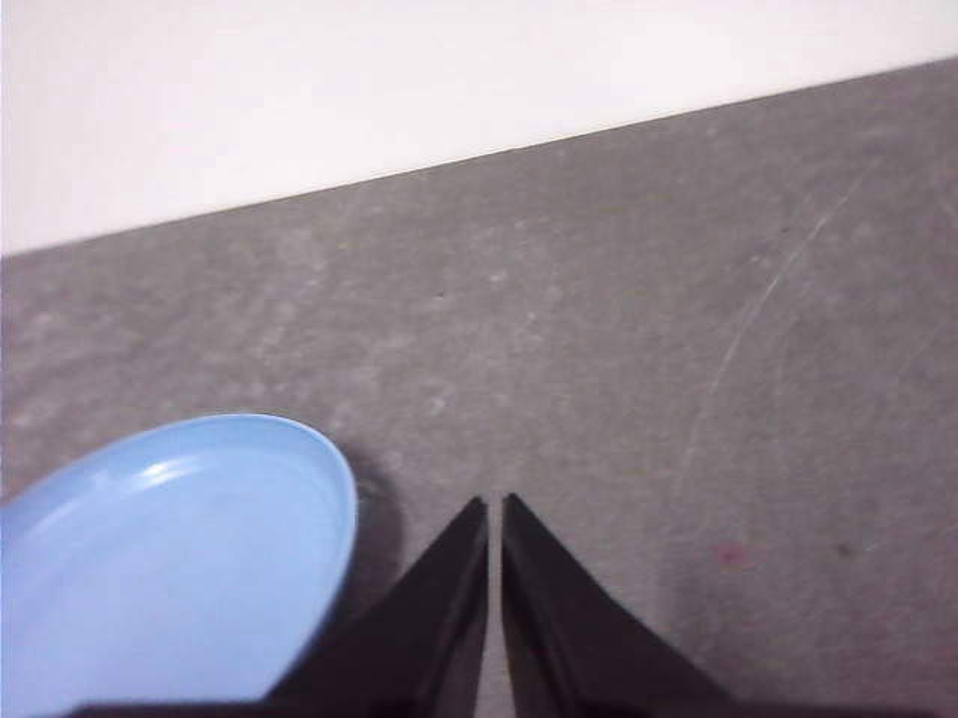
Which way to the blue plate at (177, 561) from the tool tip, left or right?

Left, judging by the image.

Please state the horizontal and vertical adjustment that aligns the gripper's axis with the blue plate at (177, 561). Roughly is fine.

The gripper should go 14 centimeters left and 12 centimeters down.

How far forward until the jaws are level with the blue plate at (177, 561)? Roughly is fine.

Still 15 centimeters.

